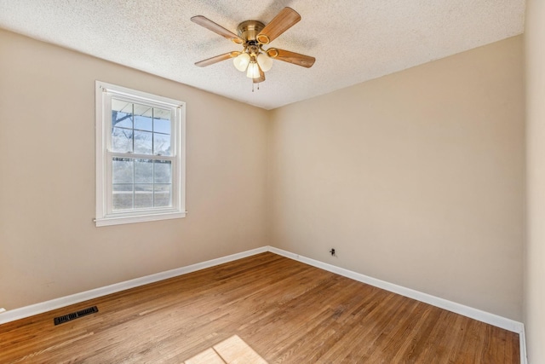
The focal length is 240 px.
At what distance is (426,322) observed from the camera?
7.47 ft

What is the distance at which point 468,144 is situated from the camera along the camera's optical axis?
237cm

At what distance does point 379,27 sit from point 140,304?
3.54 m

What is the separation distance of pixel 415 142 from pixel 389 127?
0.36 meters

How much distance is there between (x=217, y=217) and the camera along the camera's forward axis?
3.79 meters

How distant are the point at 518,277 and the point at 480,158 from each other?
3.62 ft

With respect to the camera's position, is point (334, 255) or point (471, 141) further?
point (334, 255)

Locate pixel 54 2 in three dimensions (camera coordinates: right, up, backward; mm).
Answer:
(-1646, 1359, -1817)

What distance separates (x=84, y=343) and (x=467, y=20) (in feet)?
13.4

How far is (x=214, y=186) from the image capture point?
12.3ft

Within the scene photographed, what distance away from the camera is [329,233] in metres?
3.57

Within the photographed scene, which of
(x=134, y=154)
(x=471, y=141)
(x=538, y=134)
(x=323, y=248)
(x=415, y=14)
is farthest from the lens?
(x=323, y=248)

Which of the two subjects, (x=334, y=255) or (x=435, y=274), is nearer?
(x=435, y=274)

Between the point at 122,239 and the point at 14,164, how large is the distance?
123 cm

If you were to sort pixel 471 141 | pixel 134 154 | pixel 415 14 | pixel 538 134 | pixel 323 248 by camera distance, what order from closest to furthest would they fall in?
pixel 538 134 < pixel 415 14 < pixel 471 141 < pixel 134 154 < pixel 323 248

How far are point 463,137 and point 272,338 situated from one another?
263cm

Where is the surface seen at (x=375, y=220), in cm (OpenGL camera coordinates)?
(132, -49, -306)

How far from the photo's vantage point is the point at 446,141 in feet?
8.20

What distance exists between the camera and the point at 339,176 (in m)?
3.45

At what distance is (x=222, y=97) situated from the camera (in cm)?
380

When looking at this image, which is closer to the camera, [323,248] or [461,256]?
[461,256]

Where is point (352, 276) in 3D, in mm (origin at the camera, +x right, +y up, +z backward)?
(1094, -1285, -3266)

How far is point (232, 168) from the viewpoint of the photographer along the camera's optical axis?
13.0ft
